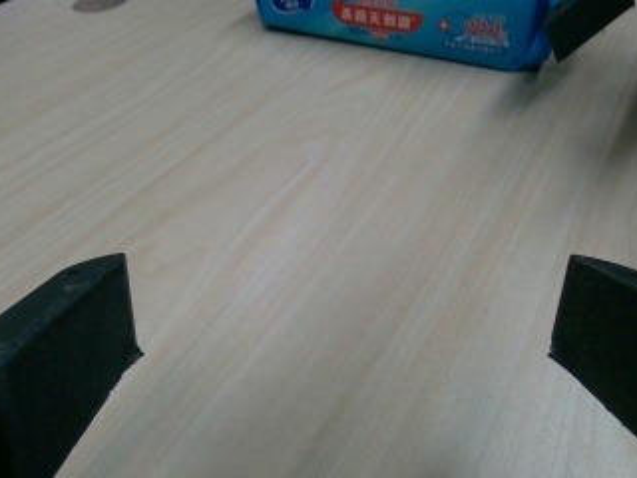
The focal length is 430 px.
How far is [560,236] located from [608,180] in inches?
1.91

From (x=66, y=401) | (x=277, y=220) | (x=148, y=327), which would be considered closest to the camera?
(x=66, y=401)

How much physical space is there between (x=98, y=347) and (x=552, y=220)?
18.9 cm

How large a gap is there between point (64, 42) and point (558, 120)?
13.94 inches

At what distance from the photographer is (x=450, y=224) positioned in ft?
0.644

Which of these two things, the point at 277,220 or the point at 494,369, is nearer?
the point at 494,369

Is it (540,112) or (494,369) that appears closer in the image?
(494,369)

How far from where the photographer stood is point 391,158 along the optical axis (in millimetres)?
227

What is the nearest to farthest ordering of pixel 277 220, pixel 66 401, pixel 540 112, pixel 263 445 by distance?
pixel 66 401, pixel 263 445, pixel 277 220, pixel 540 112

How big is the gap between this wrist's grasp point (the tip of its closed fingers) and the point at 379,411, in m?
0.060

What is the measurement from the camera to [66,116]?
0.264m

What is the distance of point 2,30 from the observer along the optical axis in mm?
349

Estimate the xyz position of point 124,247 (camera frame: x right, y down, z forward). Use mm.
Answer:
(-88, 4, 193)

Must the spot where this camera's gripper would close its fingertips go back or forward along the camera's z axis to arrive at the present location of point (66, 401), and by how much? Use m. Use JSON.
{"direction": "back", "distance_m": 0.048}

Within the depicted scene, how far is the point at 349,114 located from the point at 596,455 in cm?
19.5

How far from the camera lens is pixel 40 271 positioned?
0.186m

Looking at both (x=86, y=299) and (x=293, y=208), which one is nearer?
(x=86, y=299)

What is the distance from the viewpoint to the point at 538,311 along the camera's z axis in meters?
0.167

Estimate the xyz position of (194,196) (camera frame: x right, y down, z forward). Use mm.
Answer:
(-62, -21, 213)

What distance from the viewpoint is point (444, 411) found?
5.66 inches

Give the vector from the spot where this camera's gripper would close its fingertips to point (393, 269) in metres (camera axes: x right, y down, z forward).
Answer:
(0.025, 0.005, 0.067)

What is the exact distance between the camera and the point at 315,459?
0.135m

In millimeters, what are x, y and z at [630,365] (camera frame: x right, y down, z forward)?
(54, 22, 76)

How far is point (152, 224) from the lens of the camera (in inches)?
7.96

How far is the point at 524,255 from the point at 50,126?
27.2 cm

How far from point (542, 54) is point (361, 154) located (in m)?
0.142

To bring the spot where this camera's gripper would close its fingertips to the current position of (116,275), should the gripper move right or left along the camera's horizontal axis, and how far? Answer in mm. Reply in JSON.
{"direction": "left", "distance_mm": 45}
